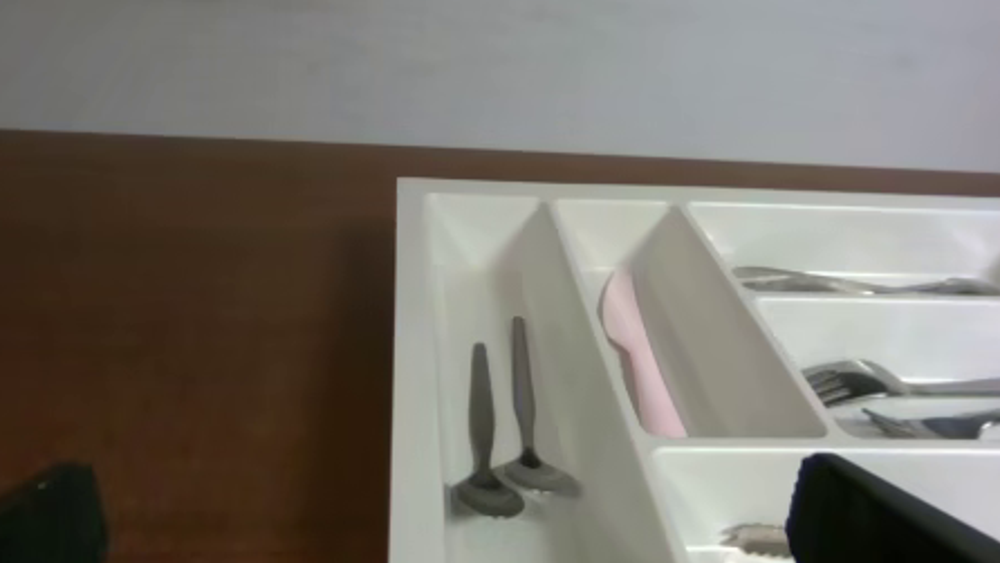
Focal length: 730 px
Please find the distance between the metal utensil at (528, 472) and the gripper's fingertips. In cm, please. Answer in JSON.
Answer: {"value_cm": 22.6}
